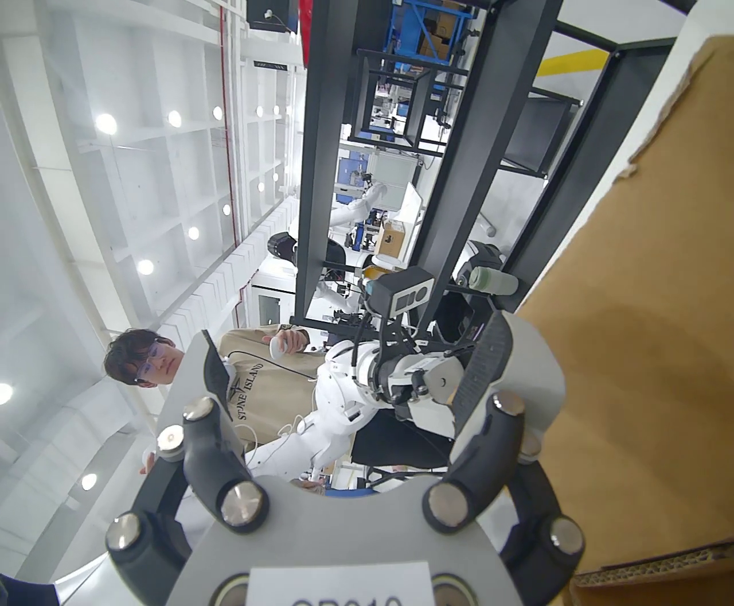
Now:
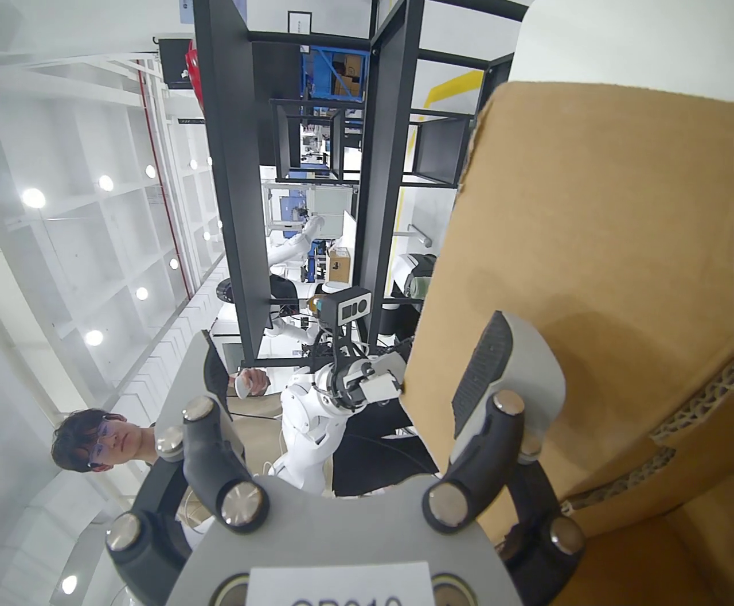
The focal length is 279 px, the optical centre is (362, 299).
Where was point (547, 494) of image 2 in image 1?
on the gripper
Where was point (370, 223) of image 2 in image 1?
[445, 202]
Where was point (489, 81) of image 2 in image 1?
[613, 65]
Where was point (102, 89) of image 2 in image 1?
[182, 23]
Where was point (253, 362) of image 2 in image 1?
[301, 321]
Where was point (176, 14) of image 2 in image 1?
out of view
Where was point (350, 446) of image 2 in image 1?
[376, 421]
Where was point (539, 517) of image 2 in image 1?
on the gripper
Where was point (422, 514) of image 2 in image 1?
on the gripper
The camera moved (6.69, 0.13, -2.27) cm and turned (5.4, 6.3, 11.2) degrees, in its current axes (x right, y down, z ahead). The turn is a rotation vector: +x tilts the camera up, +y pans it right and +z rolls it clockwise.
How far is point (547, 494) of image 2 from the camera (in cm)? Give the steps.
Same point in image 1: it moves with the camera, so can't triangulate
Depth: about 7.0 cm
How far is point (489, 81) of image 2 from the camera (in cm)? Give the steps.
Same point in image 1: (613, 65)
Lens distortion: too large to triangulate
Depth: about 77.3 cm
